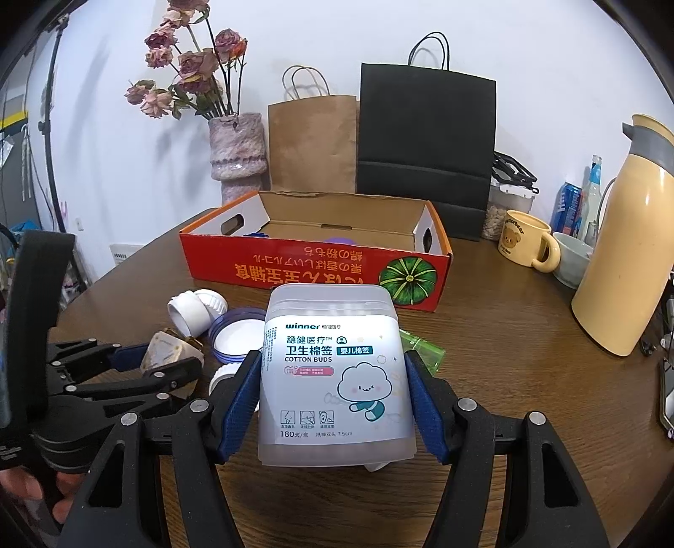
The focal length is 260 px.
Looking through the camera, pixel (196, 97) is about four hundred thirty-one millimetres away.
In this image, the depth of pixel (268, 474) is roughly one hundred thirty millimetres.
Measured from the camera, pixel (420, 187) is four hundred thirty-one millimetres away.
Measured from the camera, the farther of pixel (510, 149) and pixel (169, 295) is pixel (510, 149).
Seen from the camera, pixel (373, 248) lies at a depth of two hundred forty-one millimetres.
